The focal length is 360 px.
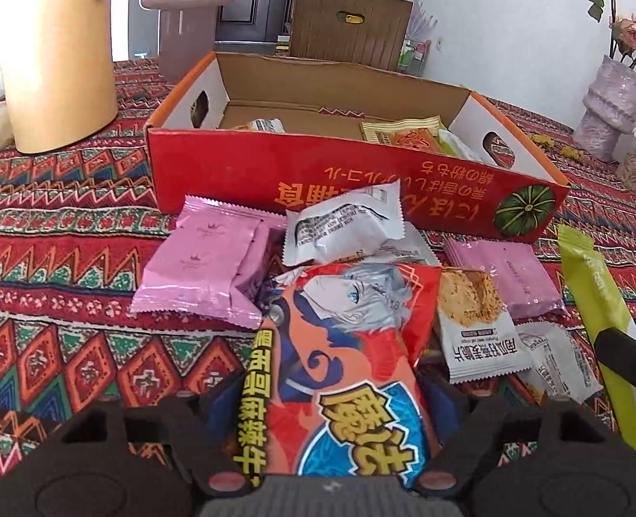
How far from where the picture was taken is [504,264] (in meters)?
0.23

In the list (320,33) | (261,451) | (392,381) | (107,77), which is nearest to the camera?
(261,451)

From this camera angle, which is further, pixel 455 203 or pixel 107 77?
pixel 107 77

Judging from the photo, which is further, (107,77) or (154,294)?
(107,77)

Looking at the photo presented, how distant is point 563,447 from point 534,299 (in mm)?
183

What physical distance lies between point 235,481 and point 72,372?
0.491 ft

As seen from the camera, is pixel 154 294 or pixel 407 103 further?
pixel 407 103

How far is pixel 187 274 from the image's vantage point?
0.18 m

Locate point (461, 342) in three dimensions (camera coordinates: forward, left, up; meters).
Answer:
(0.172, -0.074, -0.042)

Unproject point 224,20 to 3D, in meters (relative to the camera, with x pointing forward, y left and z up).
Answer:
(3.742, 1.204, 3.047)

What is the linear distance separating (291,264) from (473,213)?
0.507 ft

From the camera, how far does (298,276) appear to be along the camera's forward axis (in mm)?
172

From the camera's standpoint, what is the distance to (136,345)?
17.0 centimetres

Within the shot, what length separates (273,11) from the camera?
12.234ft

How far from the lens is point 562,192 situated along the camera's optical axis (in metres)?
0.25

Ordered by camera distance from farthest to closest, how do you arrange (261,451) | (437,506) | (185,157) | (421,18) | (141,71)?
1. (421,18)
2. (141,71)
3. (185,157)
4. (261,451)
5. (437,506)

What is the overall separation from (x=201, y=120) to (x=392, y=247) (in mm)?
224

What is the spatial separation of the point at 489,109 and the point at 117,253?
40.6 cm

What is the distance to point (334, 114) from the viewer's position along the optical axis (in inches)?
16.52

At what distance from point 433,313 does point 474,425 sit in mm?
89

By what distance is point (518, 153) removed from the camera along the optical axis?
31.4 centimetres

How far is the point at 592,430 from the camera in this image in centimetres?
6.2

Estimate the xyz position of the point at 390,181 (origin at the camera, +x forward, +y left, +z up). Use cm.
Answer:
(23.8, -4.9, 5.3)
